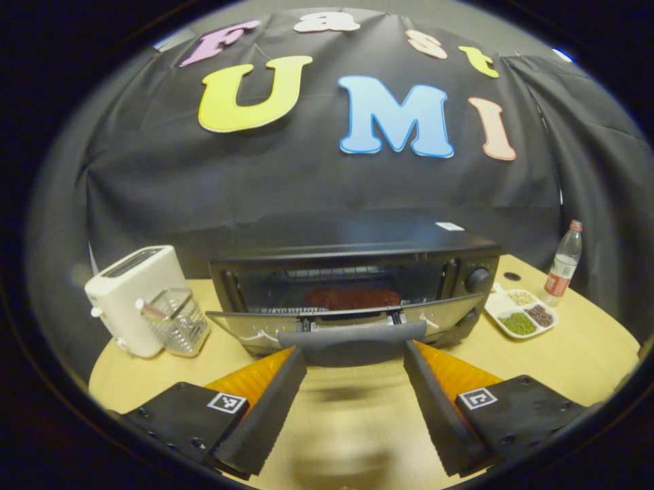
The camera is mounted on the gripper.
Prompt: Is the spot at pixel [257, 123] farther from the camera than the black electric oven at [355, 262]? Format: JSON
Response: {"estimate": true}

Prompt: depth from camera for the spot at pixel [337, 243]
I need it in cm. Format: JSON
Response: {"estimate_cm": 24.2}

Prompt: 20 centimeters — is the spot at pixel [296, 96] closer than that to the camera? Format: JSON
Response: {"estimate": false}

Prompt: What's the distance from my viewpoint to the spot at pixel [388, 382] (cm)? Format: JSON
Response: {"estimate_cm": 22.6}

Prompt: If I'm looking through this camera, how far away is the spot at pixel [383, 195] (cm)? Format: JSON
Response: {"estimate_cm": 59.1}

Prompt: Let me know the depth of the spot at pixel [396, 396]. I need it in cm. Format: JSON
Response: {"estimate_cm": 20.0}

